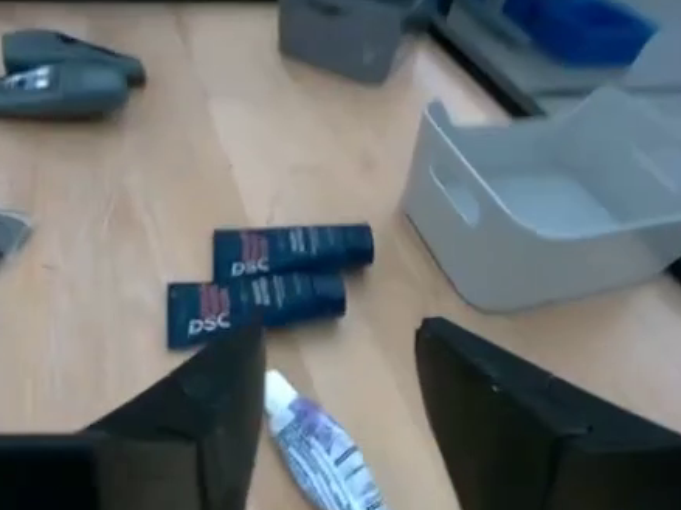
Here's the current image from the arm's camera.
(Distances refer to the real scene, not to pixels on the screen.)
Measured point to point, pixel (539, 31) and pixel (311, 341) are 302.9 cm apart.
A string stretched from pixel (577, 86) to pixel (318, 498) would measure 292.6 cm.
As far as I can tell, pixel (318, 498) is 22.6 cm from the camera.
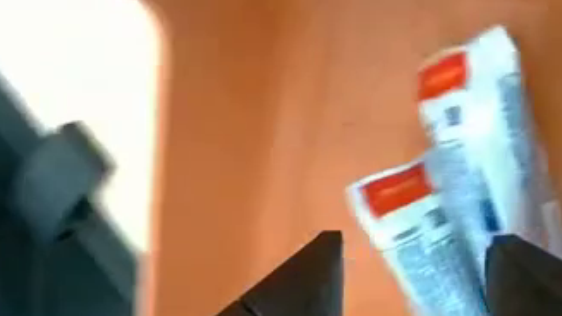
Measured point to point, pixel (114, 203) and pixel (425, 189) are 14.5 cm apart.
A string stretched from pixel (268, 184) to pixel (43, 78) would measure 12.0 cm.
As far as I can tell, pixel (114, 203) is 24.5 cm from the camera.
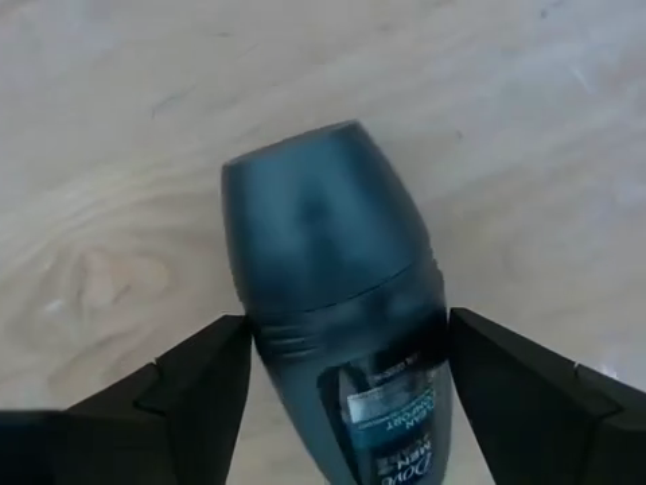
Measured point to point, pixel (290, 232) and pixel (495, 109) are 7.0 cm apart.
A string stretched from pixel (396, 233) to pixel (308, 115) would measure 4.7 cm.
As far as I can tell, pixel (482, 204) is 12.6 cm from the camera.
